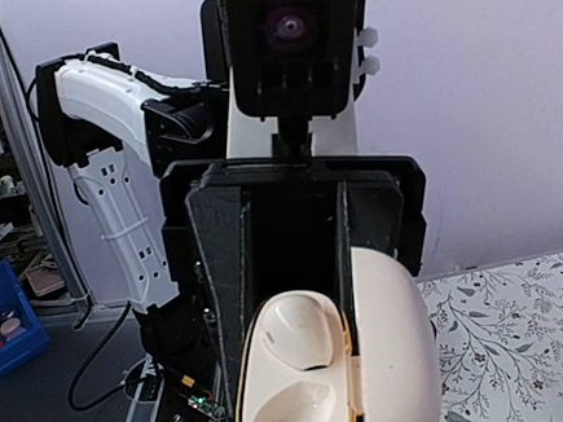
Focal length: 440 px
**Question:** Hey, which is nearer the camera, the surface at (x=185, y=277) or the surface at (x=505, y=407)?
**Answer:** The surface at (x=185, y=277)

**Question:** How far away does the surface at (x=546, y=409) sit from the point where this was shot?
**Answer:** 0.419 meters

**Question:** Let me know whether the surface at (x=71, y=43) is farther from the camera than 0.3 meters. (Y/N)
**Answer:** Y

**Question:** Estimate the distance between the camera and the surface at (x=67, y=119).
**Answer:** 0.418 meters

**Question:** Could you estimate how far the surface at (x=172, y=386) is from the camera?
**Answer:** 0.544 meters

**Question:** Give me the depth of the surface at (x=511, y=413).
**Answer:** 0.432 meters

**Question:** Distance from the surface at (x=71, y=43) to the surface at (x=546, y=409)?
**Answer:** 0.831 meters

